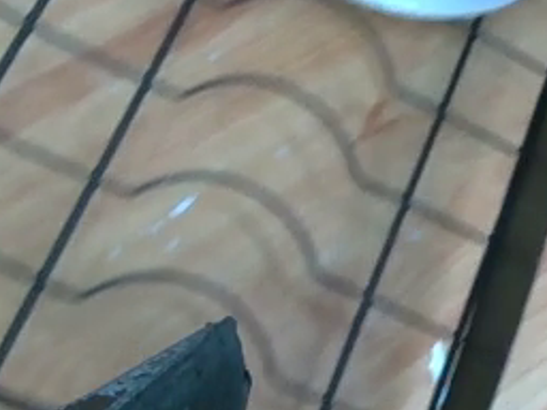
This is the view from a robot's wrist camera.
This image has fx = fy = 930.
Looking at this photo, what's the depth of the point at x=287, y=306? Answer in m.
The camera is 0.316 m from the point at x=287, y=306.

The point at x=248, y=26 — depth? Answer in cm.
34.1 cm from the camera.

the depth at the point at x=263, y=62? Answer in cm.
33.8 cm, roughly.

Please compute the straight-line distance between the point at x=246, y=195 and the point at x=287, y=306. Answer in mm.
That's roughly 40 mm.

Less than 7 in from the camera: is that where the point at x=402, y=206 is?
no

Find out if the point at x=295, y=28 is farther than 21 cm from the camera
yes

